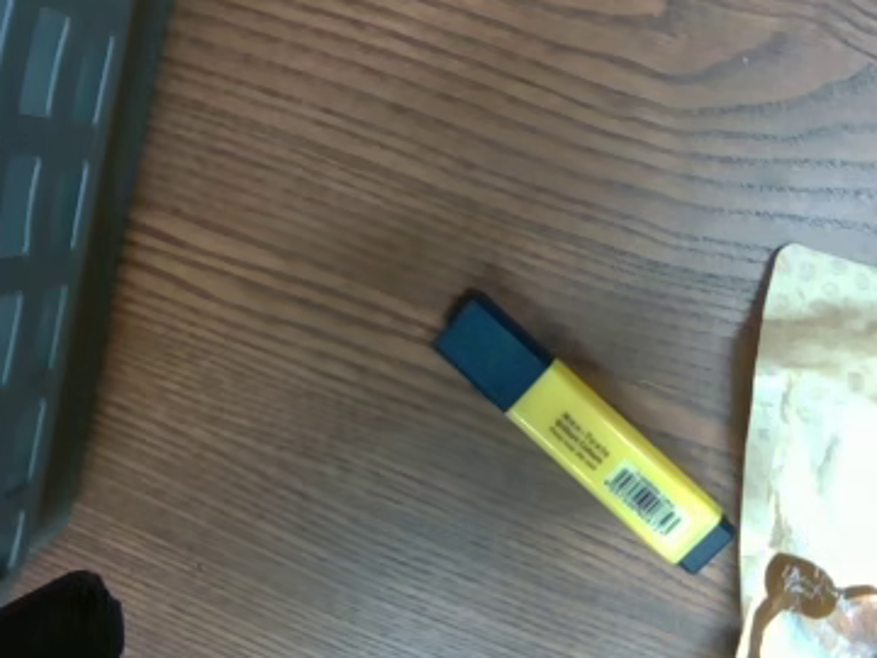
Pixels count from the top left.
Width across the blocky yellow highlighter, please. Use inches. No need to be exact. Digits only. 1
what depth is the blocky yellow highlighter at
Use inches. No need to be exact. Digits only. 10
What is the true length of the blocky yellow highlighter, not its size in pixels (inches)? No need to be exact. Digits only. 4
